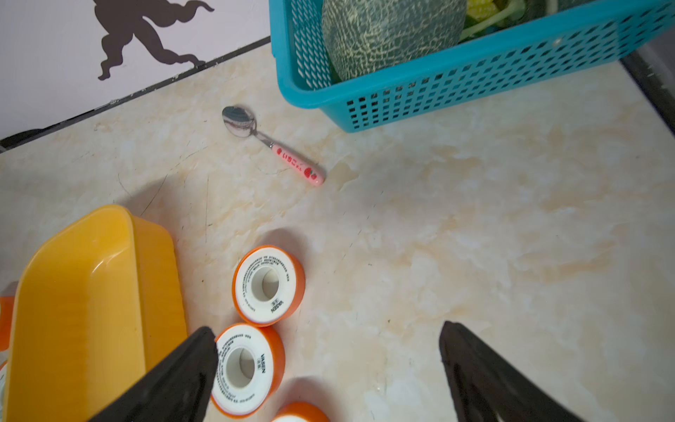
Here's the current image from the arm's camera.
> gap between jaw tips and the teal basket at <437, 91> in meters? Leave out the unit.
0.217
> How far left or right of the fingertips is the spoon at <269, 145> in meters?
0.081 left
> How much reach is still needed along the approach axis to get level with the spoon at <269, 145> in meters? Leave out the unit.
0.245
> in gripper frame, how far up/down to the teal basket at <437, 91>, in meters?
0.077 up
